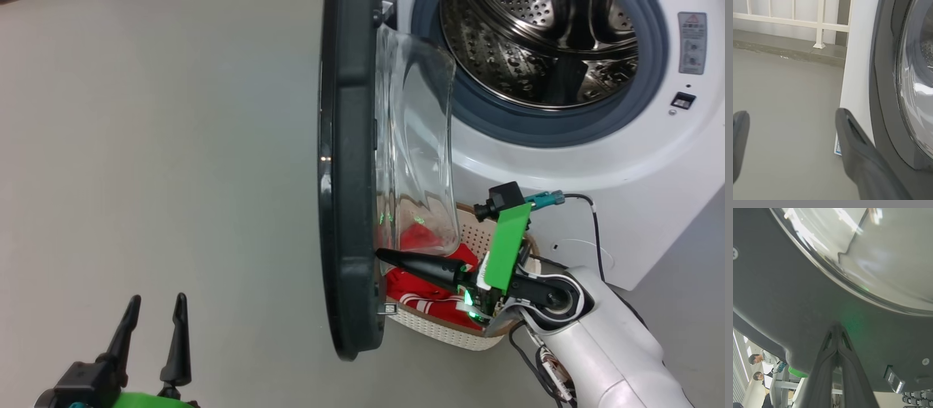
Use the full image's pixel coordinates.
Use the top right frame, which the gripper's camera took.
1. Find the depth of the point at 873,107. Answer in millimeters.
581 millimeters.
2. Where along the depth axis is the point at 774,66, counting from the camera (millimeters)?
1304 millimeters.
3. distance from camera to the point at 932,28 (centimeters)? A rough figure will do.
50 centimeters.
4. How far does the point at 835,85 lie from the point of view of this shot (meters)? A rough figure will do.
1.16 meters.
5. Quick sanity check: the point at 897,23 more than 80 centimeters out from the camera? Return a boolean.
False
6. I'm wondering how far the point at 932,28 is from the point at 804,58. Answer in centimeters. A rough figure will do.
95 centimeters.
